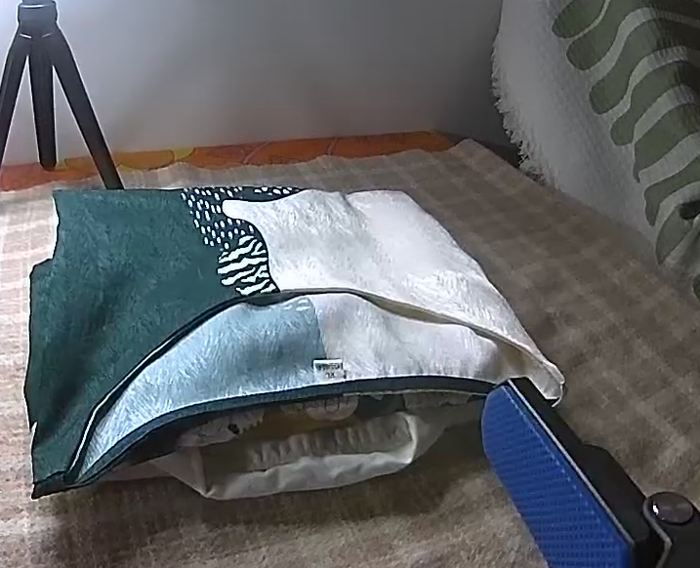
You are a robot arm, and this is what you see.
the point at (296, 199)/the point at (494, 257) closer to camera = point at (296, 199)
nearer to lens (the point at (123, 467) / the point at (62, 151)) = point at (123, 467)
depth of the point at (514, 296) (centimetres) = 45
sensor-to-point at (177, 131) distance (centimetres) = 62
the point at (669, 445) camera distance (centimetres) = 34
